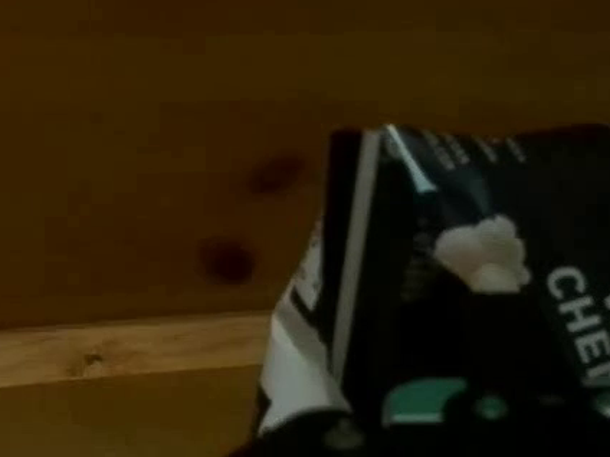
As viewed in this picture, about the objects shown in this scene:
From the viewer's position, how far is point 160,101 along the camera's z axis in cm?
47.2

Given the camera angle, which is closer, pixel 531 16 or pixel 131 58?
pixel 131 58

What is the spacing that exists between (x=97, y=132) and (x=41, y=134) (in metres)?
0.024

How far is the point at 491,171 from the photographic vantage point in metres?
0.171

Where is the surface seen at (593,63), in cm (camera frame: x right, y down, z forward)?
(14.1, -8.1, 51.7)

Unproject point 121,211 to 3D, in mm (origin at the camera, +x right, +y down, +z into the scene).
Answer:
(-86, -8, 495)

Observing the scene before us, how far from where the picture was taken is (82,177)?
0.482 meters

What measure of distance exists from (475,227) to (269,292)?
377mm

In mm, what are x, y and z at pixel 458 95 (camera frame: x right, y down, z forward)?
(73, -64, 507)

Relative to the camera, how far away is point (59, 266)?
19.76 inches

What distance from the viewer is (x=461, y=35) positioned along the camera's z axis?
0.492 metres

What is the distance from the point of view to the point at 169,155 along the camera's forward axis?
486 mm

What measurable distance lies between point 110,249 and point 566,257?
363 mm

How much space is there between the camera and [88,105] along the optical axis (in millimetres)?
465

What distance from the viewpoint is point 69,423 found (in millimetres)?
457

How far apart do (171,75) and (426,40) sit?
0.390 ft

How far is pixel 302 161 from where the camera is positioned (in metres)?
0.505

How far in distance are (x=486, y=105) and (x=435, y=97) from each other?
28mm

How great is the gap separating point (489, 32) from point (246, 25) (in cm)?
11.6
